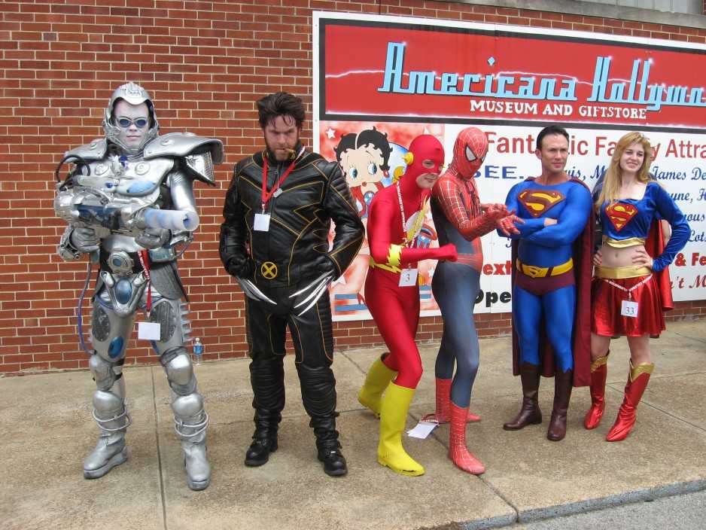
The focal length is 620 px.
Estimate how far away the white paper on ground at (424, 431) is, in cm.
390.0
